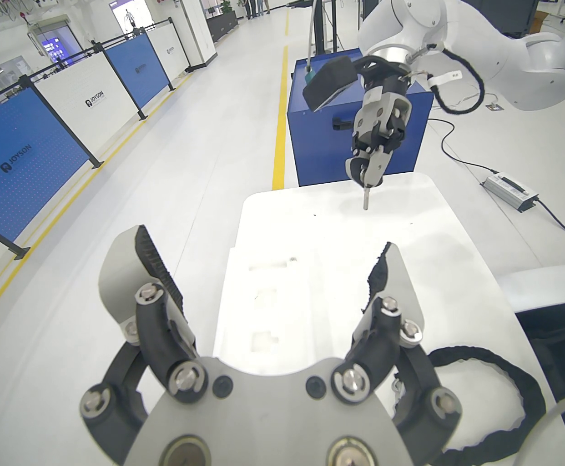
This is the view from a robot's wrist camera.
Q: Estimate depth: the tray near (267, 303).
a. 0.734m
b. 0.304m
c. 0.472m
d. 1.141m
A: c
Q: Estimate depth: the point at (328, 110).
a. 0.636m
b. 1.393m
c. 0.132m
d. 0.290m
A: a
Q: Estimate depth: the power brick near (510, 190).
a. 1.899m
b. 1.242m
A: b
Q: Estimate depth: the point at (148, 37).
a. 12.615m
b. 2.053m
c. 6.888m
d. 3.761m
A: d
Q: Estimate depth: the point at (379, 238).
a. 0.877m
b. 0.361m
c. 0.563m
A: c
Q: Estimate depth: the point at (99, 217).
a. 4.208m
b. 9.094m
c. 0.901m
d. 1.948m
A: d
